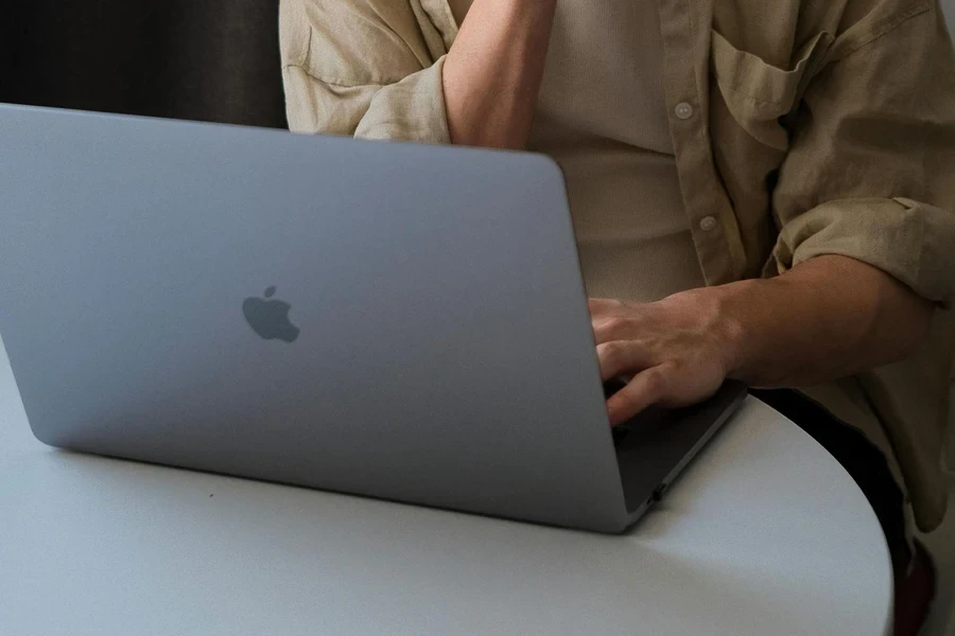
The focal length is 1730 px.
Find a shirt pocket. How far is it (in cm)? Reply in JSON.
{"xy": [764, 86], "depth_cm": 147.8}
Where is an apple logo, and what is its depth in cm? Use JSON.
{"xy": [270, 317], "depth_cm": 105.3}
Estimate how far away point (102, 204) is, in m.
1.06
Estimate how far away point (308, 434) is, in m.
1.09
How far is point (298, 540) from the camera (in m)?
1.08
